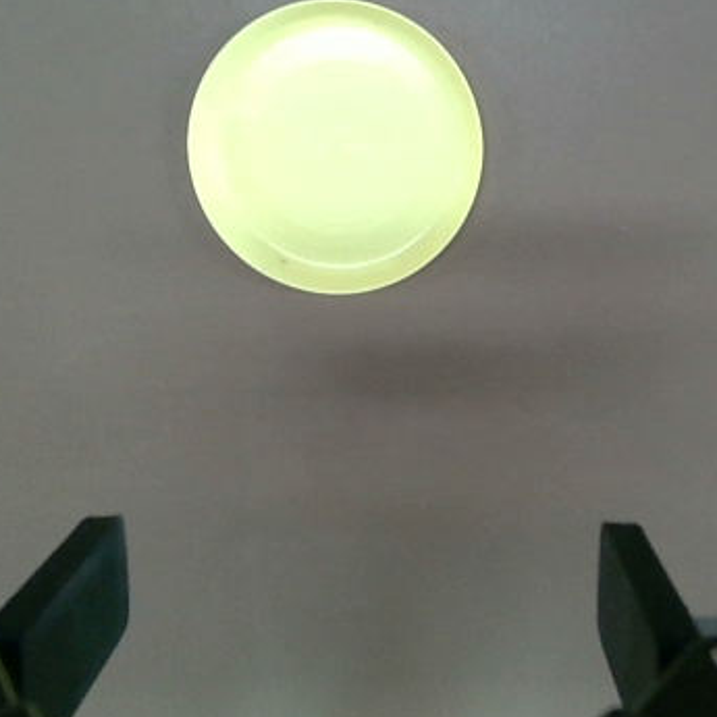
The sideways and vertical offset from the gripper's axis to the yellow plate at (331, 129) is 4.5cm left and 9.3cm up.
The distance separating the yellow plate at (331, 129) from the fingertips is 38.6cm.
